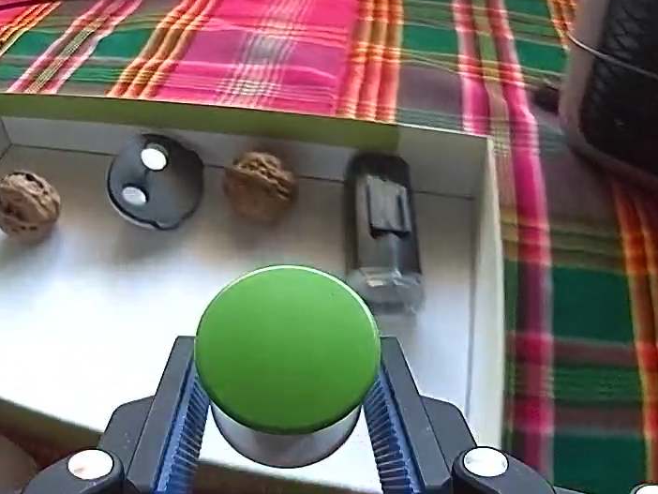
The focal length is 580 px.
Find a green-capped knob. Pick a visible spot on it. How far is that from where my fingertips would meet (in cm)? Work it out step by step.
Where the fingertips would meet: pixel (284, 368), depth ≈ 12.9 cm
Green-capped knob: pixel (286, 339), depth ≈ 10.1 cm
Forward = object depth - fingertip depth = 10.1 - 12.9 = -2.8 cm
Right of the fingertips ≈ 0.0 cm
Down from the fingertips ≈ -1.3 cm
Distance = √(forward² + right² + down²) = √((-2.8)² + 0.0² + (-1.3)²) = 3.1 cm
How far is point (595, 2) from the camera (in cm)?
21.1
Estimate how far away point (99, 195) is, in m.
0.26
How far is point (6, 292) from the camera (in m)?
0.22
